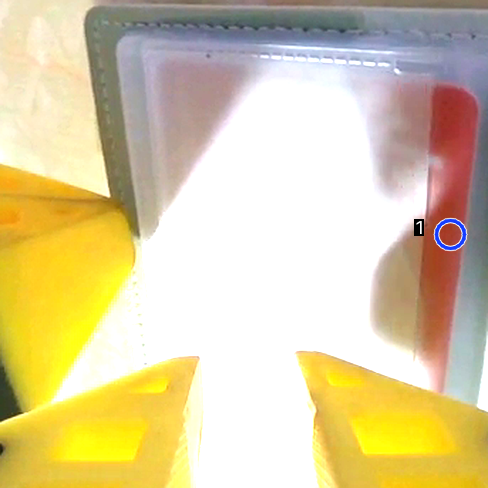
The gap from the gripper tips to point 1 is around 4 cm.
